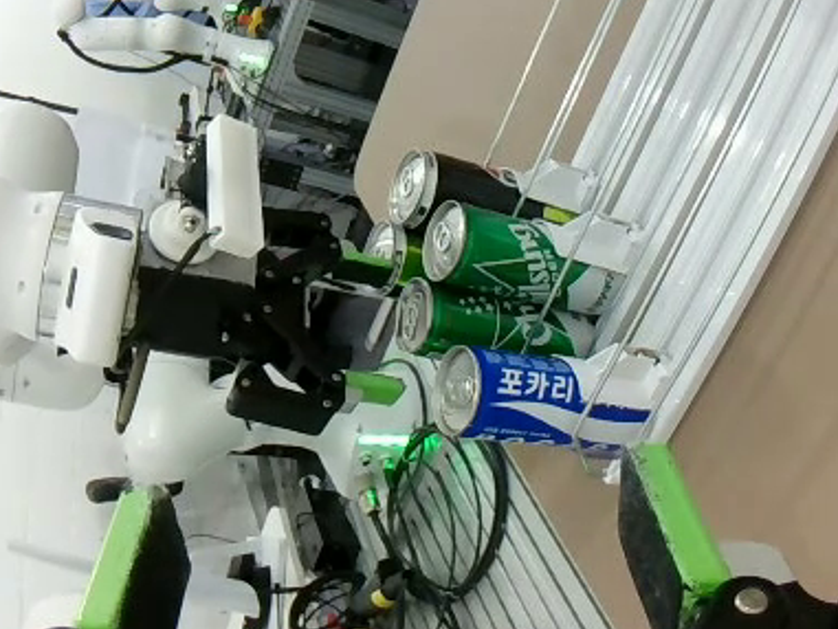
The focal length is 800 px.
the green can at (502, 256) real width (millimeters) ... 50
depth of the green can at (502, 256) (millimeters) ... 491
